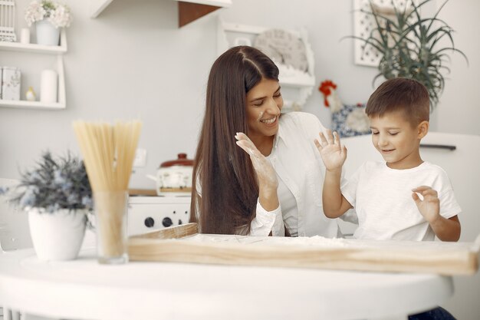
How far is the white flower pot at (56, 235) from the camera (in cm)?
100.8
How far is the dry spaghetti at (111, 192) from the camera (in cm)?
90.6
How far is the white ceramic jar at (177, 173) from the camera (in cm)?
268.8
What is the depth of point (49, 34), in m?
2.83
